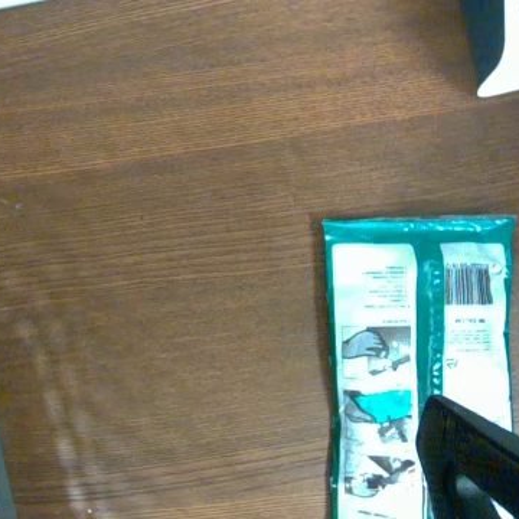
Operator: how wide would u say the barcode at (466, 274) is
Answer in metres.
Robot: 0.033 metres
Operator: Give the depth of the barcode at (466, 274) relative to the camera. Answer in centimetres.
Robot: 34.7 centimetres
